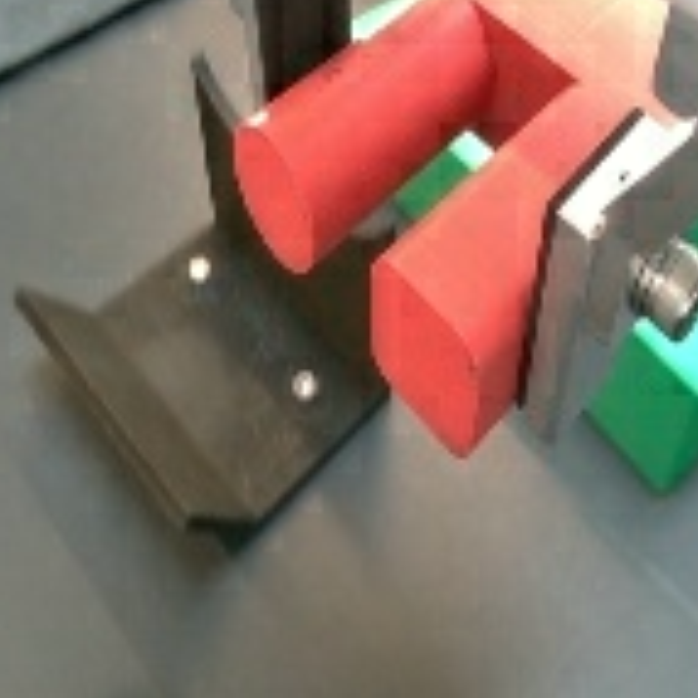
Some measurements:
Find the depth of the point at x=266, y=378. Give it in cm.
33.3cm from the camera.
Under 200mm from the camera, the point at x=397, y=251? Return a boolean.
true
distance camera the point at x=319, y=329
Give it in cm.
Approximately 34.4cm.
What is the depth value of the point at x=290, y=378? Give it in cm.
It's about 33.3cm away.
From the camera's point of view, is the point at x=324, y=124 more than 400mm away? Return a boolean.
false
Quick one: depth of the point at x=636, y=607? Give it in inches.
11.0in or so.
